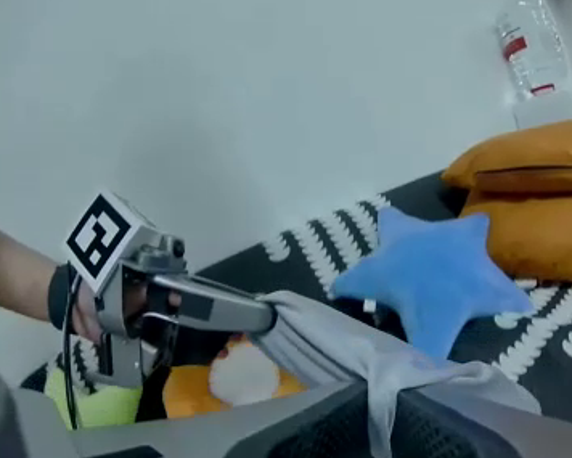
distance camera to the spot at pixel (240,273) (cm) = 51.2
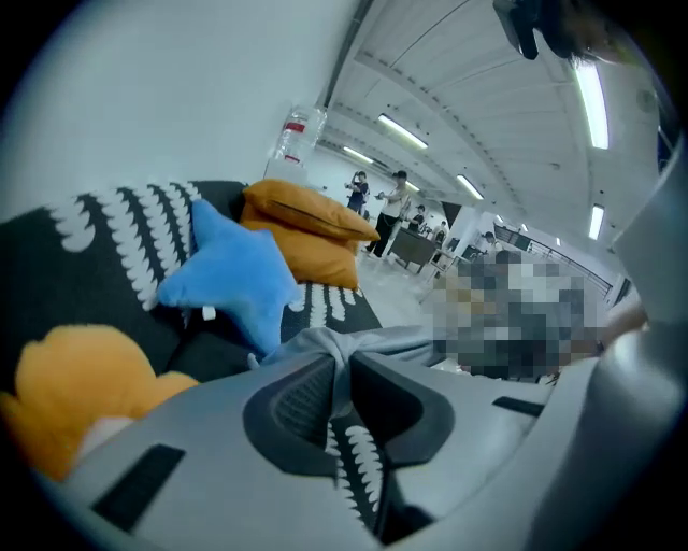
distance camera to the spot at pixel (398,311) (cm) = 156.6
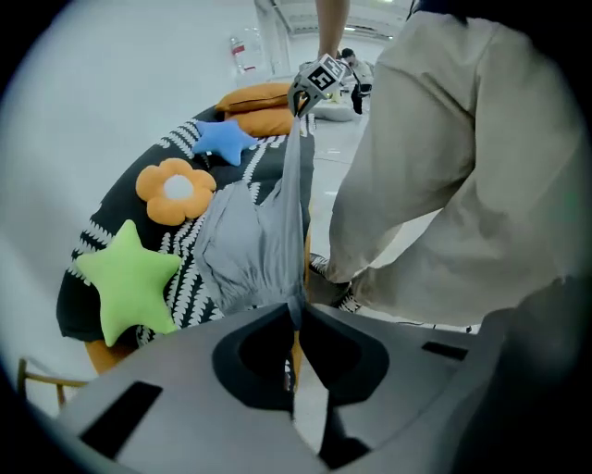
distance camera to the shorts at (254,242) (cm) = 41.0
